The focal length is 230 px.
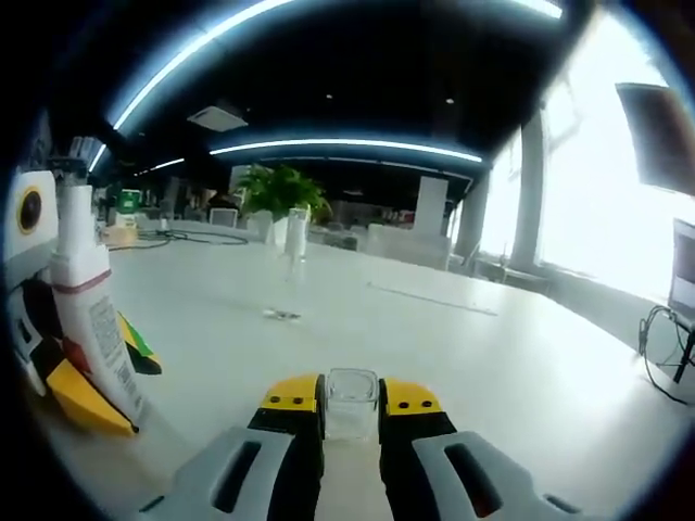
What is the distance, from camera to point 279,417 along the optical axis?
6.5 cm

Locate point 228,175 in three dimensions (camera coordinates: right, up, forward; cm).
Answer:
(-285.1, 207.6, 426.9)

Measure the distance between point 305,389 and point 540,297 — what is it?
41.04 inches

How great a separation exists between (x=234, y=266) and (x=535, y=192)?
100.39 inches

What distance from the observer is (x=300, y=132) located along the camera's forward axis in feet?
11.52

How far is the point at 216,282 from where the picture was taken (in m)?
0.31

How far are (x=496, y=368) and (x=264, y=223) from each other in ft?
2.83

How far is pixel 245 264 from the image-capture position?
469 millimetres

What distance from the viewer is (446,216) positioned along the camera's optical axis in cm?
509.6

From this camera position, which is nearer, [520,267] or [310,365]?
[310,365]

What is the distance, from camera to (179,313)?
7.36 inches

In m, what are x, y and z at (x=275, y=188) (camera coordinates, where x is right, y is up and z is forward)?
(-0.289, 0.284, 0.749)

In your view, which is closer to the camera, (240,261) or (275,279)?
(275,279)

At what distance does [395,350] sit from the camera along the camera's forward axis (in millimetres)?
221

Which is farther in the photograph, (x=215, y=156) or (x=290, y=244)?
(x=215, y=156)

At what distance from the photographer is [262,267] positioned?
1.560ft

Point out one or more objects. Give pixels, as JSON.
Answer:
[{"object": "small clear plastic cover", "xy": [351, 402]}]

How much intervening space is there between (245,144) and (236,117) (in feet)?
3.76
